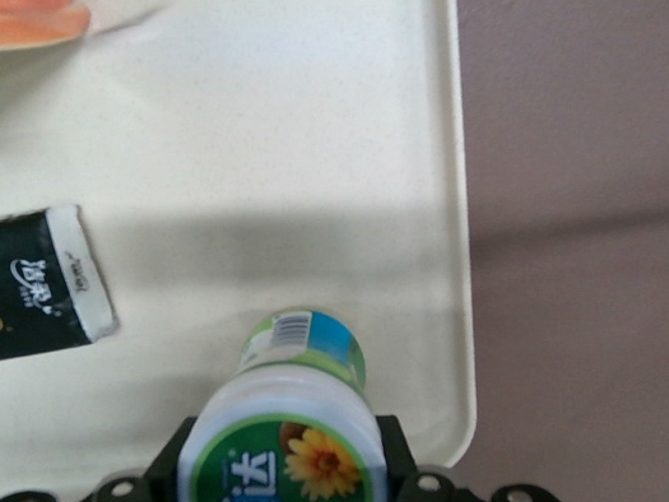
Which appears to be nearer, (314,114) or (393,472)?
(393,472)

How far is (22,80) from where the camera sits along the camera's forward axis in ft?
0.613

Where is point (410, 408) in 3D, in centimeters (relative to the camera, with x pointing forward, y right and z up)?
(21.9, 3.4, -7.1)

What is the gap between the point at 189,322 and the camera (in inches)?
8.31

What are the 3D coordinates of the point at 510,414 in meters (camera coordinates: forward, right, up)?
(0.222, 0.080, -0.075)

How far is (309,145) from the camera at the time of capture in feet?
0.632

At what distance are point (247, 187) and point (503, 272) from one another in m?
0.111

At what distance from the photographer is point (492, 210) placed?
19.9 centimetres

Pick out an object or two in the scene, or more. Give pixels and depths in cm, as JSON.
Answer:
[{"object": "green gum", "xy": [289, 469], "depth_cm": 11.8}]

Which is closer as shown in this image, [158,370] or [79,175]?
[79,175]

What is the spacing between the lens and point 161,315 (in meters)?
0.210

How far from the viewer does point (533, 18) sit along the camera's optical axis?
0.182m

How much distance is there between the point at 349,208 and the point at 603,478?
0.581 feet

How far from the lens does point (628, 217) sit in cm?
20.0

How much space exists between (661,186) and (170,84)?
0.197 metres

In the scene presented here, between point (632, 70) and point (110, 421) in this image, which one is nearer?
point (632, 70)

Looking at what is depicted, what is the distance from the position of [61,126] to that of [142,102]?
3.4cm

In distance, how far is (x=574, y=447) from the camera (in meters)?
0.226
